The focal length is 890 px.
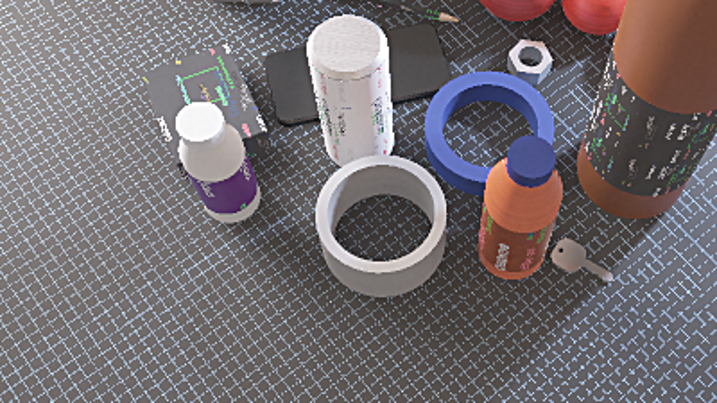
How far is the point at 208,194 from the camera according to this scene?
65.0 cm

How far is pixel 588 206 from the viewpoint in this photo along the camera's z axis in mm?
676

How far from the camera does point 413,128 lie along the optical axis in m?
0.718

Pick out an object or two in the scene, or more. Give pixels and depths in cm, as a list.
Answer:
- box (205, 85): 71.4 cm

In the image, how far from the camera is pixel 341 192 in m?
0.659

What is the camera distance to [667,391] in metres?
0.609

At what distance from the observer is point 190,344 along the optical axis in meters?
0.651

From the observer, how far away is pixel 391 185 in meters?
0.678
